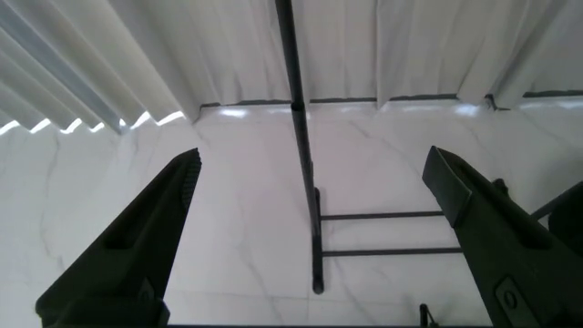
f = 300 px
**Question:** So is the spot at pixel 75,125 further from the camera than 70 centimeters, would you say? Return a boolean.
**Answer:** true

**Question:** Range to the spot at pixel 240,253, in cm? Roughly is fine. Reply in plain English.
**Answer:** The spot at pixel 240,253 lies at roughly 114 centimeters from the camera.

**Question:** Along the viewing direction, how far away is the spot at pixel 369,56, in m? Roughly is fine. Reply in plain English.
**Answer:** Relative to the camera, the spot at pixel 369,56 sits at a depth of 1.26 meters.

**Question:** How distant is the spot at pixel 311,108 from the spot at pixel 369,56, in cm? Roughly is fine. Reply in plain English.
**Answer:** The distance separating the spot at pixel 369,56 and the spot at pixel 311,108 is roughly 35 centimeters.

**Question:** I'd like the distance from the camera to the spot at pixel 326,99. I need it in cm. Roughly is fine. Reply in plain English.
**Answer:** The distance between the lens and the spot at pixel 326,99 is 146 centimeters.

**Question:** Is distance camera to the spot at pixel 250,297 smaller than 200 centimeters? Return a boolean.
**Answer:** true

